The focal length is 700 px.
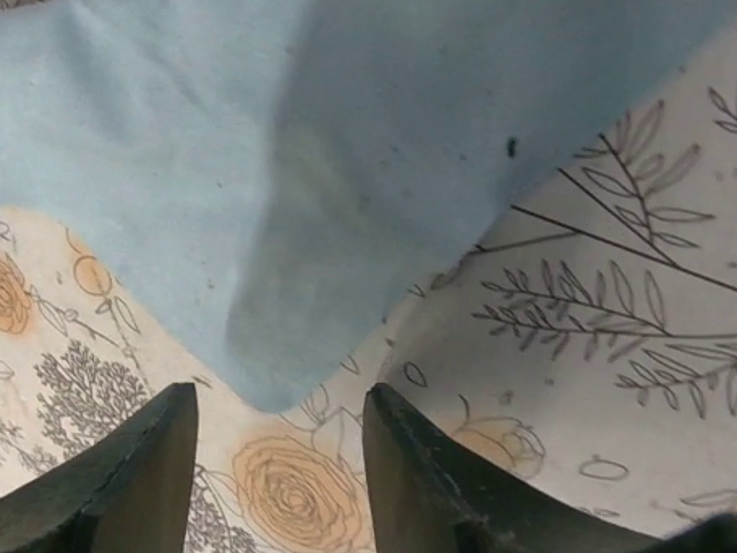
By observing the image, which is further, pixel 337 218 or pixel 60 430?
pixel 60 430

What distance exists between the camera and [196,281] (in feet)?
0.515

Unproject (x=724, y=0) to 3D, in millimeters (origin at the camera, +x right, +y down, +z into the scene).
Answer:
(47, -37, 102)

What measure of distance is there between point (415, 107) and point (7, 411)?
0.172 meters

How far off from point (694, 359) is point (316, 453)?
3.30 inches

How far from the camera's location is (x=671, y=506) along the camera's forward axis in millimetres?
135

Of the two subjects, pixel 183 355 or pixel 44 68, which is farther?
pixel 183 355

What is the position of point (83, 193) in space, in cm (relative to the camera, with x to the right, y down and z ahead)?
(-6.5, -1.9, 15.3)

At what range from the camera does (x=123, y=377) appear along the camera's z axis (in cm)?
18.4

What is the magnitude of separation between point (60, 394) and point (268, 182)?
10.9 centimetres

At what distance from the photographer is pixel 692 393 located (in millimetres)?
125

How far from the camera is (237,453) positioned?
0.580 ft

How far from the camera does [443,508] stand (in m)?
0.081

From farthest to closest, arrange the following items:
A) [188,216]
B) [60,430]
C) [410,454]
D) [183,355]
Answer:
[60,430] > [183,355] > [188,216] > [410,454]

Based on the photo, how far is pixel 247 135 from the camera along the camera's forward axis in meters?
0.134

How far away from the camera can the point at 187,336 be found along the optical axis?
16.5 centimetres

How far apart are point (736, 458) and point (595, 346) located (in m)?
0.030

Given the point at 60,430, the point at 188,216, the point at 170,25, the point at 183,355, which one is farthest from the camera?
the point at 60,430

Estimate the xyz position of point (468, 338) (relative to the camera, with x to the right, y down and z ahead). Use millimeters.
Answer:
(19, 12, 138)

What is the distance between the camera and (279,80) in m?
0.126

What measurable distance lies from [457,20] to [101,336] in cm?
12.2

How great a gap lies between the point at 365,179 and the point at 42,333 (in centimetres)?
11.5

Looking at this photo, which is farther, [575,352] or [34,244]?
[34,244]
